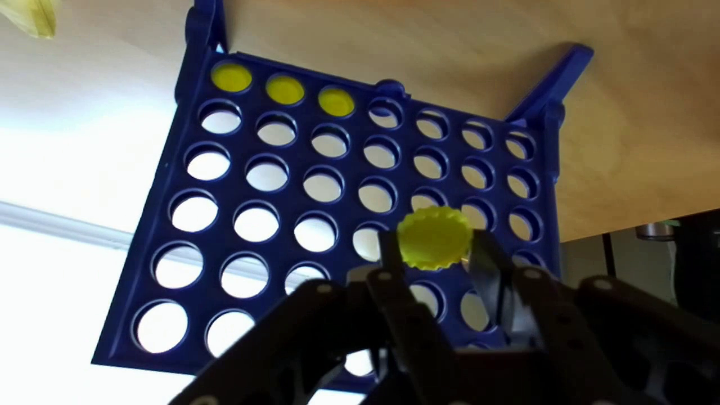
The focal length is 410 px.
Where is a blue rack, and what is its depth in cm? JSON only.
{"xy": [531, 124], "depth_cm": 33.2}
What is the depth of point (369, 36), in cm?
31.2
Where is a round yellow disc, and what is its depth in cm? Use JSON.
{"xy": [283, 88], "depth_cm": 27.7}
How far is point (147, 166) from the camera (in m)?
0.55
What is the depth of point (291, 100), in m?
0.28
